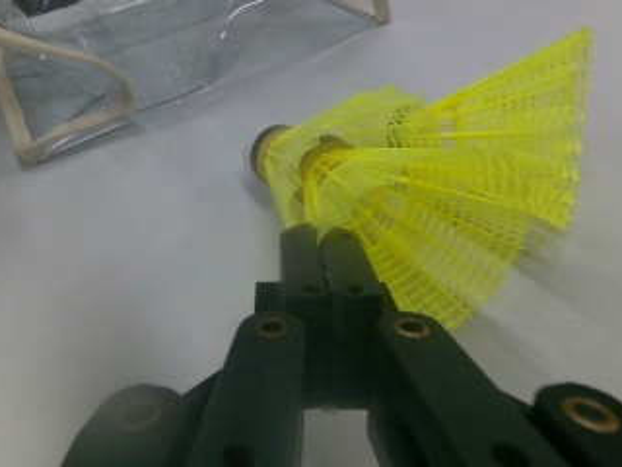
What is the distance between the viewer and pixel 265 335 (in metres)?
0.070

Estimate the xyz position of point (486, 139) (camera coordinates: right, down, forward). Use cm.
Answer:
(5.5, -3.0, 13.8)

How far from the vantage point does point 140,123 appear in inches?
9.22

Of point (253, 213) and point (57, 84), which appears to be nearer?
point (253, 213)

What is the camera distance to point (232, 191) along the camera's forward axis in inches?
7.45

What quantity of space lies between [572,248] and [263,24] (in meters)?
0.251

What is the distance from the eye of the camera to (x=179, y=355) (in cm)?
13.9

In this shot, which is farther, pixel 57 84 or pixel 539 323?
pixel 57 84

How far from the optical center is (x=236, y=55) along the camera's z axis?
0.275 metres

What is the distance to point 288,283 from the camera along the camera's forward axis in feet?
0.276

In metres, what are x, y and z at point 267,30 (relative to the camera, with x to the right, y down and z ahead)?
(-0.031, -0.144, 0.297)

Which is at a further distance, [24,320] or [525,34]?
[525,34]

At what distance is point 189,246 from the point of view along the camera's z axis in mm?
171

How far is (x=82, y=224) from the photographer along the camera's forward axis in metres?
0.185

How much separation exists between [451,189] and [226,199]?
9.5 centimetres

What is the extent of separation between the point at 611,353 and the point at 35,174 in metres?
0.257

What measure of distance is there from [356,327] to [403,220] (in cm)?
7.6
